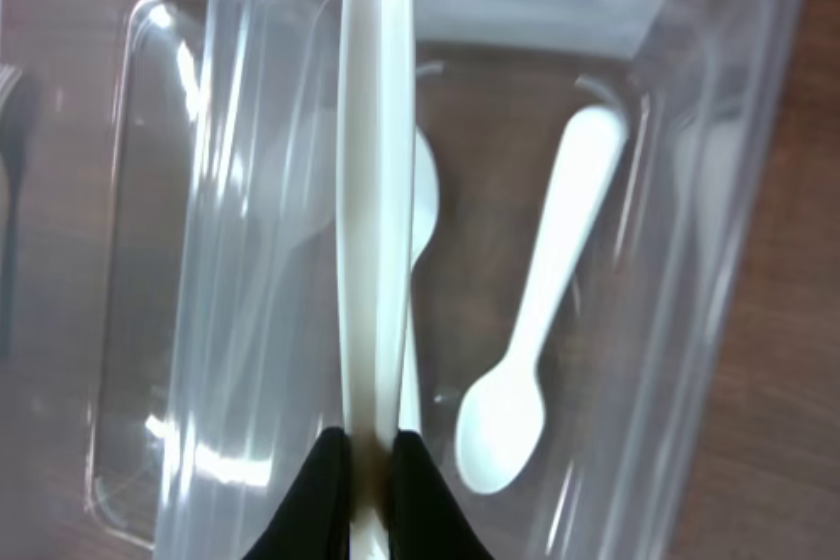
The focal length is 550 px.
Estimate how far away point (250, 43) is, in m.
0.255
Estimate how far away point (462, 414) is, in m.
0.242
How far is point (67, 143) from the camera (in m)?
0.294
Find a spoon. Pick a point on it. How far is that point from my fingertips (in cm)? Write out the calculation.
Where the fingertips would meet: pixel (368, 454), depth ≈ 9.5 cm
Spoon: pixel (501, 416), depth ≈ 23.5 cm
Forward = object depth - fingertip depth = 23.5 - 9.5 = 14.0 cm
Right of the fingertips ≈ 5.6 cm
Down from the fingertips ≈ 3.5 cm
Total distance = sqrt(forward^2 + right^2 + down^2) = sqrt(14.0^2 + 5.6^2 + 3.5^2) = 15.5 cm
